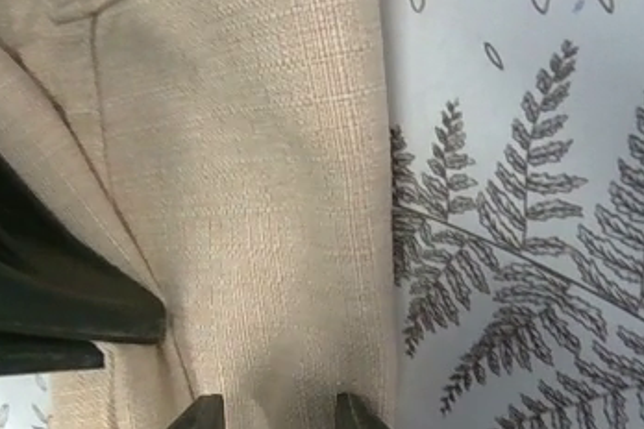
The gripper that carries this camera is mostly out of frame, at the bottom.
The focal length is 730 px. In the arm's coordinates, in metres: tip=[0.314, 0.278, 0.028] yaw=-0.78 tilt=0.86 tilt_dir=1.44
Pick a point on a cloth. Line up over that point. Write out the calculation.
Cloth: at (156, 34)
Going straight down, the gripper lands at: (298, 402)
Gap right in the picture ≈ -0.031 m
Gap up in the picture ≈ 0.076 m
Picture right, in the arm's axes = (cos(yaw), sin(yaw)) = (cos(-0.78), sin(-0.78)) = (0.711, -0.703)
Picture up, in the arm's axes = (-sin(yaw), cos(yaw)) = (0.703, 0.711)
Move = gap right × picture right + gap up × picture up = -0.031 × (0.711, -0.703) + 0.076 × (0.703, 0.711) = (0.031, 0.076) m
Goal = tip + move = (0.314, 0.278) + (0.031, 0.076) = (0.345, 0.354) m
Length of the move = √(0.031² + 0.076²) = 0.082 m
Lined up before moving (within 0.02 m)? 0.082 ≥ 0.02, so no
